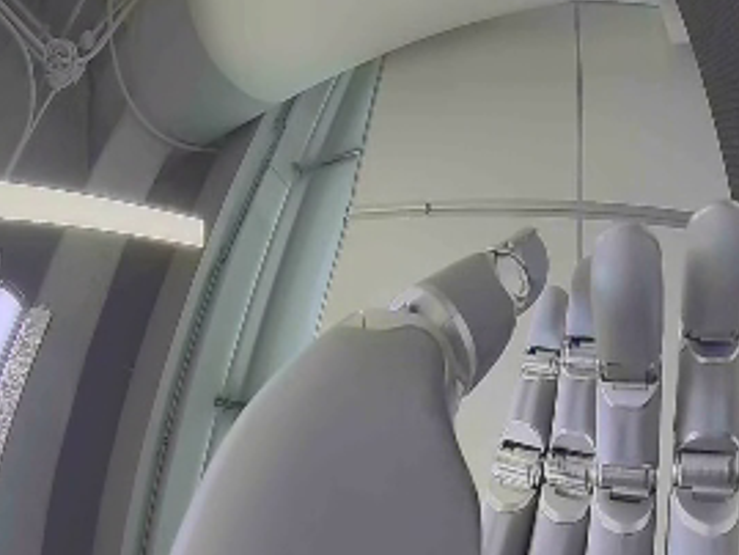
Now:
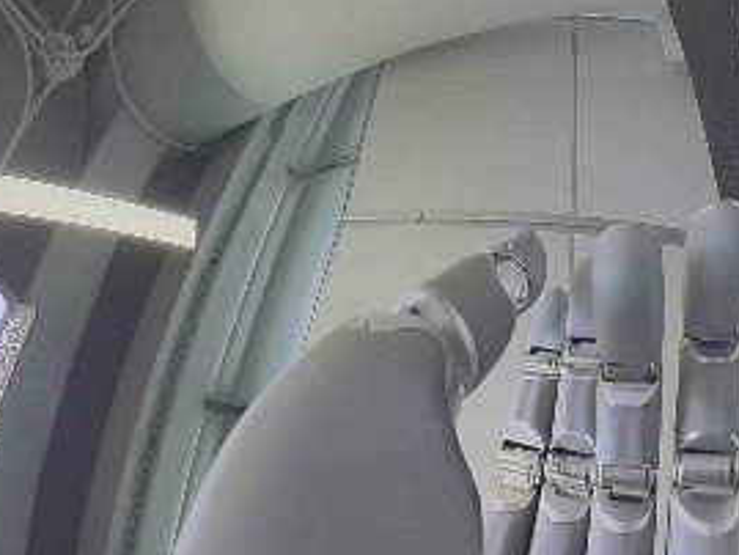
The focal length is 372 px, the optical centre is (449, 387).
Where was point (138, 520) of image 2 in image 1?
[152, 519]
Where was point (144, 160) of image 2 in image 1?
[149, 162]
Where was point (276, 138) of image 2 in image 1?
[279, 135]
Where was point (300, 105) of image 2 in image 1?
[303, 101]
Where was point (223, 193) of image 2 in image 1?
[229, 192]
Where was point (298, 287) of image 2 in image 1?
[306, 281]
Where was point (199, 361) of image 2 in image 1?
[209, 359]
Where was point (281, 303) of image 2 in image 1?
[290, 298]
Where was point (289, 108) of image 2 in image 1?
[292, 104]
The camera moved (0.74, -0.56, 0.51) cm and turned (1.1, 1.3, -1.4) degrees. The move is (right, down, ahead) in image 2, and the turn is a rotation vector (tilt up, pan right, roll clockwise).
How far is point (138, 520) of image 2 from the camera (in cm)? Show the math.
Match in image 1: (152, 519)
Lens distortion: too large to triangulate
Depth ≈ 121.2 cm
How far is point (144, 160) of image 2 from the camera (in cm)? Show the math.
Match in image 1: (149, 162)
Lens distortion: too large to triangulate
Depth ≈ 131.7 cm
